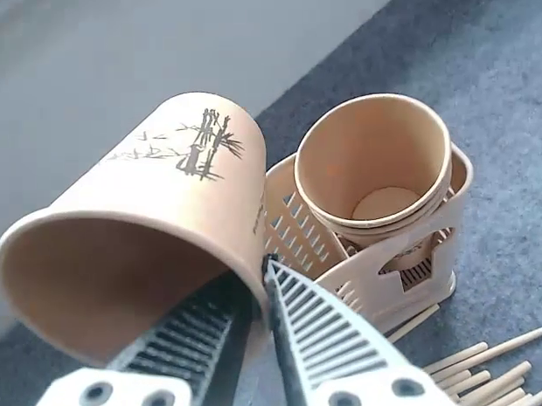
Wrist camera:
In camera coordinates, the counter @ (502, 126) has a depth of 37.2 centimetres.
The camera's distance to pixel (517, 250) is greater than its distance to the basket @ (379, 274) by 8.5 centimetres.
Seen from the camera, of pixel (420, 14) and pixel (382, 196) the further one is pixel (420, 14).
